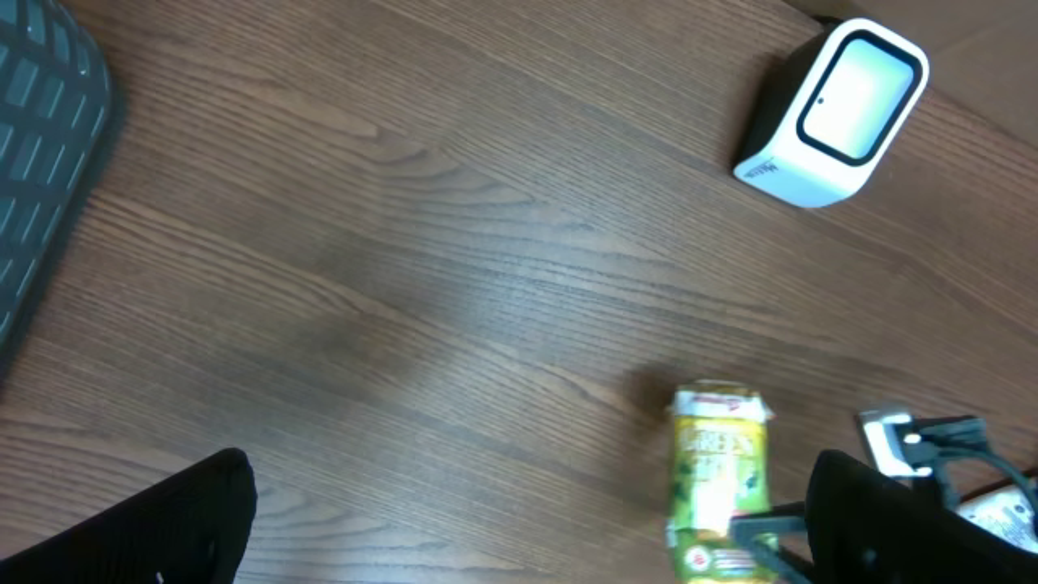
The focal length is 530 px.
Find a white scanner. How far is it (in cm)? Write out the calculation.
Pixel: (836, 114)
Endpoints: (773, 78), (886, 149)
Size in pixels = √((886 - 773)² + (149 - 78)²) = 133 px
Real size ≈ 10.4 cm
Distance from the camera = focal length × real size / size in pixels = 530 × 10.4 / 133 = 41.4 cm
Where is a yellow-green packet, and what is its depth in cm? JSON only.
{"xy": [717, 477], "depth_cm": 33.8}
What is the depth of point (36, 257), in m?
0.32
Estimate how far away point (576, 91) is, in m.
0.43
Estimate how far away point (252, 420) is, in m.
0.39
